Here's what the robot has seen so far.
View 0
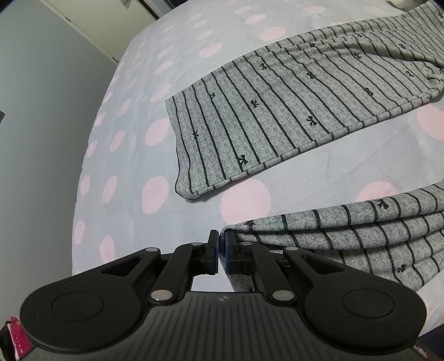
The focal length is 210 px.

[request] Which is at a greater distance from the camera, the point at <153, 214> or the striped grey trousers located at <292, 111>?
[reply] point at <153, 214>
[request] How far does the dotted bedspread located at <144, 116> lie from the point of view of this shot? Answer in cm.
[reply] 44.7
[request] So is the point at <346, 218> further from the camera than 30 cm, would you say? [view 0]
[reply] no
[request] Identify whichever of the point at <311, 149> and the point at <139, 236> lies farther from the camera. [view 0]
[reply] point at <139, 236>
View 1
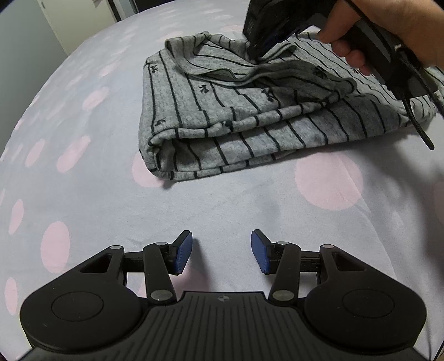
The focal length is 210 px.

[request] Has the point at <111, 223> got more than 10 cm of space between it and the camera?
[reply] yes
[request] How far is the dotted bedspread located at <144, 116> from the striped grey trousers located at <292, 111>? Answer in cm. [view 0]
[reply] 34.1
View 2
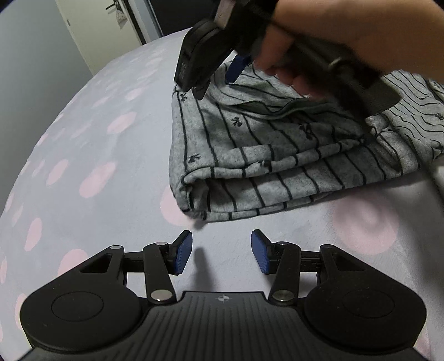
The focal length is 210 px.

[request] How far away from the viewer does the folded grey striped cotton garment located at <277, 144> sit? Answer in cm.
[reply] 19.2
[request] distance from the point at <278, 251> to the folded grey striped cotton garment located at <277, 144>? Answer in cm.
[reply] 11.8
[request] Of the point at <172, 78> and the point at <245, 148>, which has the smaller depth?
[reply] point at <245, 148>
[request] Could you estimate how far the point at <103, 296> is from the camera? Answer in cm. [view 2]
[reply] 5.3
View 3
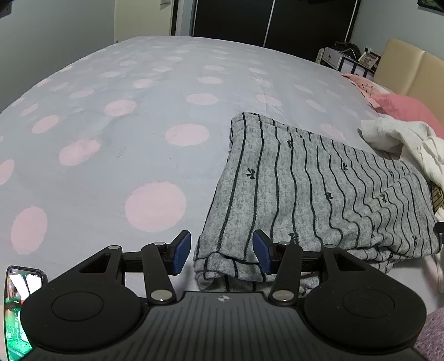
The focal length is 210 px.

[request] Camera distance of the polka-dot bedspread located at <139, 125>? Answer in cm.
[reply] 34.1
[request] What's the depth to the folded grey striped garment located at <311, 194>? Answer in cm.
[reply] 24.2
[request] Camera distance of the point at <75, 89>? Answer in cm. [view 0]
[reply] 135.4
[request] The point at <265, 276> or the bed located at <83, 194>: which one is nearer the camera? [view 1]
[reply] point at <265, 276>
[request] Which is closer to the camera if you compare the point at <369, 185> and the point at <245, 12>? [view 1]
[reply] point at <369, 185>
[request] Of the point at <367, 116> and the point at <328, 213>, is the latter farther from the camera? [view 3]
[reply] no
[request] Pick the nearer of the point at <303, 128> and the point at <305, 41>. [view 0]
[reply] point at <303, 128>
